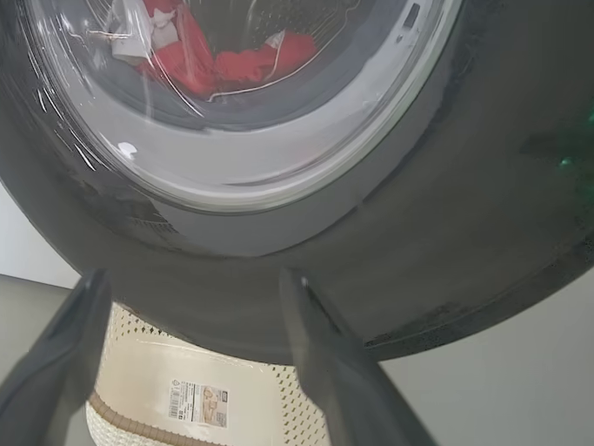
1. How far does the camera sit from the spot at pixel x=457, y=435? Measure in inches. Roughly is fine.
27 inches
2. Work out how far the spot at pixel x=263, y=427 is from the camera's viewpoint. Measure in inches. Roughly is fine.
22 inches
3. Distance between the spot at pixel x=263, y=427 and the spot at pixel x=138, y=34 please
Measure in inches. Roughly is fine.
20 inches
4. Given the spot at pixel x=138, y=34 and the spot at pixel x=538, y=394, return the one closer to the camera.
the spot at pixel x=138, y=34
5. 30 inches — is the spot at pixel x=242, y=43 closer than that to the camera?
yes
6. How far away does the spot at pixel x=255, y=422 sit from the point where this was shot? Measure in inches. Roughly is fine.
22 inches
